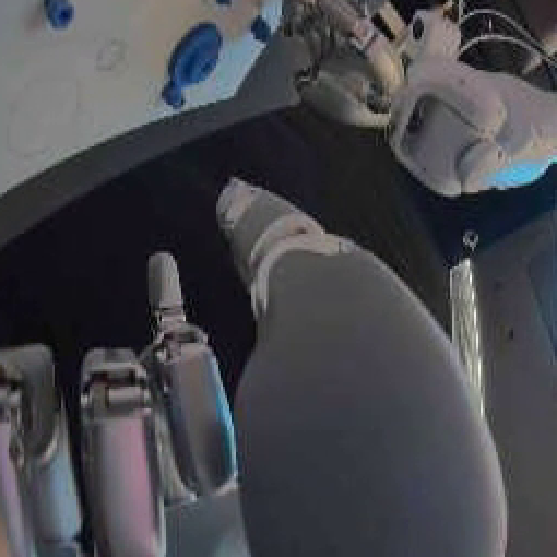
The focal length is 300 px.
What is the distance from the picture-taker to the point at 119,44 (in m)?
0.179

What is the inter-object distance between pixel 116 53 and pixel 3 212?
162 mm

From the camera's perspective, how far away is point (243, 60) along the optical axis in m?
0.358

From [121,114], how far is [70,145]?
56 mm

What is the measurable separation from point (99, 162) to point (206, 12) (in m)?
0.181

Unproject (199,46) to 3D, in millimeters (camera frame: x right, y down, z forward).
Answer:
(-68, -177, 244)

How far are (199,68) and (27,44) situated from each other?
173 mm

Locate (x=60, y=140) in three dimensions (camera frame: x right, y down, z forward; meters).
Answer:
(-0.178, -0.098, 0.196)

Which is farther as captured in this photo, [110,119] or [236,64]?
[236,64]

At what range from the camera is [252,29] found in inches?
11.96

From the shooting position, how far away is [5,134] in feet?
0.454

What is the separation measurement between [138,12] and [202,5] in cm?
6.8

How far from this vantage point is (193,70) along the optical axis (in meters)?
0.260

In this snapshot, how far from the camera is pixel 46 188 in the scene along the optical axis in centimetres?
24.3

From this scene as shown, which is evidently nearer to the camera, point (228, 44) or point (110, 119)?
point (110, 119)

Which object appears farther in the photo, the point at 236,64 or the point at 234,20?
the point at 236,64

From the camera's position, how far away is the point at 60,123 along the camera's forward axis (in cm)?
18.3

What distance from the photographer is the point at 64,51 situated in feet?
0.461

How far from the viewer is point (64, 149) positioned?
0.208 metres

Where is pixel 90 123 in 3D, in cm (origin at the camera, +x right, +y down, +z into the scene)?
(-16.1, -11.6, 21.7)

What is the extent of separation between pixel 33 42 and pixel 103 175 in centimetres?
21.7
